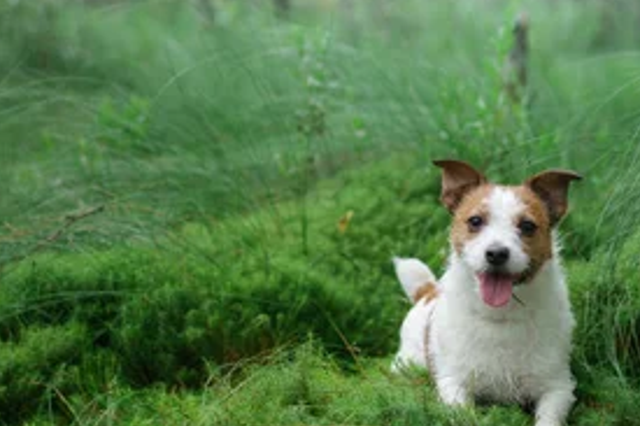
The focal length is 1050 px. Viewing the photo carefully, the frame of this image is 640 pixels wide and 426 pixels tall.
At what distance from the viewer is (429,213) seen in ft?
17.2

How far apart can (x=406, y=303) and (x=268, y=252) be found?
2.21 ft

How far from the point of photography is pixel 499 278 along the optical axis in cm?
352

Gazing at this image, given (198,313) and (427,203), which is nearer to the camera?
(198,313)

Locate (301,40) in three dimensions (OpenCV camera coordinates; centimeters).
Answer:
(-10, -95, 582)

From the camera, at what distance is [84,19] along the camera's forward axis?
9632 mm

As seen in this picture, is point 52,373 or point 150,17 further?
point 150,17

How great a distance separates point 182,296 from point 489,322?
1.39 m

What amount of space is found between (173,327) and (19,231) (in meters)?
1.15

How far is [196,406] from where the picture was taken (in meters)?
3.88

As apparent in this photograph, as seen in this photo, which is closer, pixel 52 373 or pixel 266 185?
pixel 52 373

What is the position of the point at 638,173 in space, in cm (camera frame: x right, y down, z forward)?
(126, -16, 409)

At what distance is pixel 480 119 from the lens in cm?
550

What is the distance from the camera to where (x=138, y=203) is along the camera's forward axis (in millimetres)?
5416

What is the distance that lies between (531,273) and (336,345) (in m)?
1.17

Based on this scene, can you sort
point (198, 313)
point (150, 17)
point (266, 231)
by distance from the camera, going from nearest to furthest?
point (198, 313), point (266, 231), point (150, 17)

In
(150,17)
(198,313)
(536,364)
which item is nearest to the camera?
(536,364)

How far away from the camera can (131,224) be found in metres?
5.05

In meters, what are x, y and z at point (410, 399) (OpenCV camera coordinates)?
(0.31, 0.64, 3.59)

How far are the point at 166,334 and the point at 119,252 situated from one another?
0.53 meters

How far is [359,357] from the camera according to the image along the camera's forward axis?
171 inches

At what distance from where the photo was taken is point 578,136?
555 cm

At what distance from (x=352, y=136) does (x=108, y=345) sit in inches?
91.1
